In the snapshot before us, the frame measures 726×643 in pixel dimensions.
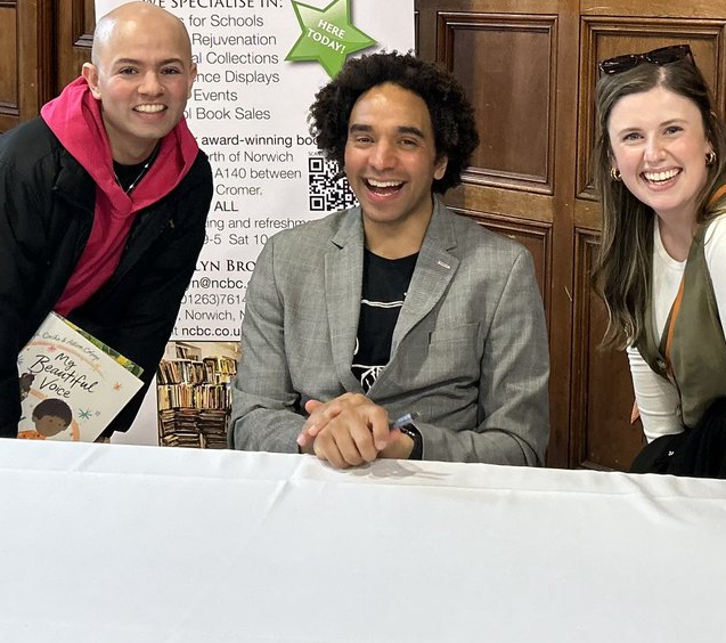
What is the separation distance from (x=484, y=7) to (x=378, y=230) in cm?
172

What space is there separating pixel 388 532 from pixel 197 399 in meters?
2.33

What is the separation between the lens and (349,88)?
2.33 metres

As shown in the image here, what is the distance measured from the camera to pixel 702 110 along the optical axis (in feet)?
7.59

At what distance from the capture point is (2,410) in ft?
8.83

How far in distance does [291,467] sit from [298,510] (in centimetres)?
15

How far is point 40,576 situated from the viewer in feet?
4.71

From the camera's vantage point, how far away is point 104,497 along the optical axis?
165 cm

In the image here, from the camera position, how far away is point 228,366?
379 cm

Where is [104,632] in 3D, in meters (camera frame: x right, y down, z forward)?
(-0.24, 0.29, 1.31)

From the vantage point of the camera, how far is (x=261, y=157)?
3.67 metres

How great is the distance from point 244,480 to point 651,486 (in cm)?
51

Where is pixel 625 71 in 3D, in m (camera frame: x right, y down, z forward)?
(0.47, -0.45, 2.38)

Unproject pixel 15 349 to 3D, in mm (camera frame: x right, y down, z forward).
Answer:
(-677, 53, 2698)

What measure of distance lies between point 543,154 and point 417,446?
1949 millimetres

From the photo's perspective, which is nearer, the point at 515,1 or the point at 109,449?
the point at 109,449

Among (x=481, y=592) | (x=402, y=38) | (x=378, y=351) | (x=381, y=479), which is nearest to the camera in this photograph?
(x=481, y=592)

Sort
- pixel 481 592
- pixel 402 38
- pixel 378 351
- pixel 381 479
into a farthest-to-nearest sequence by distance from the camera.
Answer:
pixel 402 38 > pixel 378 351 > pixel 381 479 > pixel 481 592

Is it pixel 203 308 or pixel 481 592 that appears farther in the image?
pixel 203 308

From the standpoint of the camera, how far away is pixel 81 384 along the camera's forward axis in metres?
2.80

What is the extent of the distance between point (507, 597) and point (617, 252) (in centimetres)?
113

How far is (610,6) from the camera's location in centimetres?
349

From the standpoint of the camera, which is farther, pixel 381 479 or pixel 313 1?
pixel 313 1
